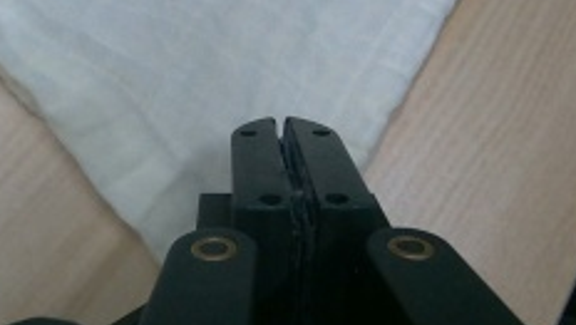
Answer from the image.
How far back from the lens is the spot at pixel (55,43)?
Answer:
Roughly 10.8 cm
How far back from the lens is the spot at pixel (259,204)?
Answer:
Roughly 8.0 cm
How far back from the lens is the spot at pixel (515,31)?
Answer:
Roughly 14.1 cm
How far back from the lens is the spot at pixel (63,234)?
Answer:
Roughly 9.7 cm
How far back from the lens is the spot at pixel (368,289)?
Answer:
Roughly 7.6 cm
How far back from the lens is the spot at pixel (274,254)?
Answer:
Roughly 8.1 cm
